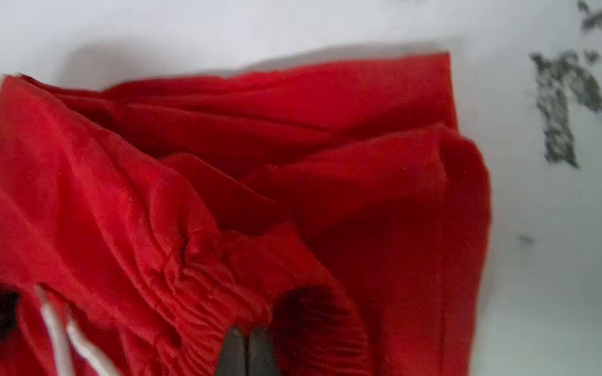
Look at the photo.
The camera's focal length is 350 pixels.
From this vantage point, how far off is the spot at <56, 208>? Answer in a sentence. That's 0.170 m.
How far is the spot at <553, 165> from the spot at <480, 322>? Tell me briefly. Roughly 0.066 m.
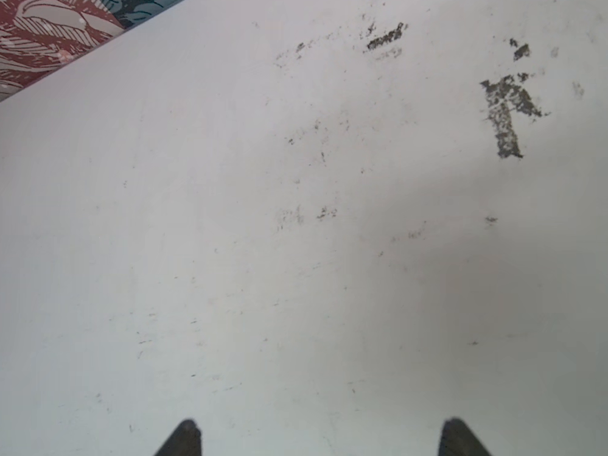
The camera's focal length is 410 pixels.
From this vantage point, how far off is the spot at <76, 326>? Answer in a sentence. That's 0.283 m.
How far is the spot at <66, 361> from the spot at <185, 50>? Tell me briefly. Roughly 0.236 m.
